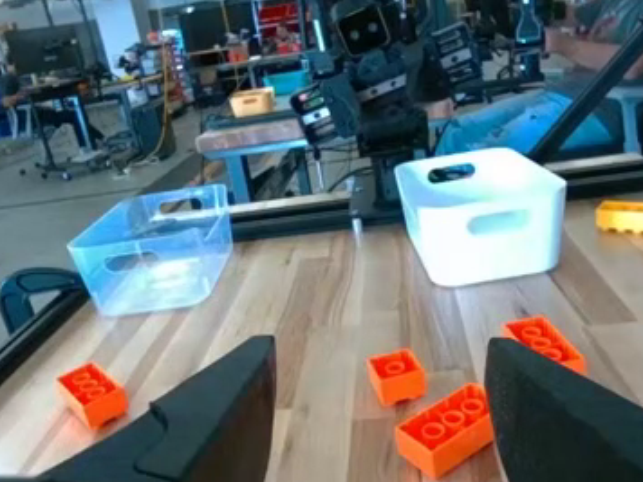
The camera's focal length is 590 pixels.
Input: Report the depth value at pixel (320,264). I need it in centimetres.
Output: 67.2 cm
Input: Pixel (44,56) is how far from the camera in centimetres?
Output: 452.2 cm
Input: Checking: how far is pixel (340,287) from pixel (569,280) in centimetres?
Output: 22.2 cm
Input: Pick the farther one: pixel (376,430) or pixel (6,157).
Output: pixel (6,157)
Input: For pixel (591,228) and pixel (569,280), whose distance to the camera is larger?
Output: pixel (591,228)
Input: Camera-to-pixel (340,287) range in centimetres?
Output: 60.3 cm
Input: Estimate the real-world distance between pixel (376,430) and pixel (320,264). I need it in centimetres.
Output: 31.0 cm
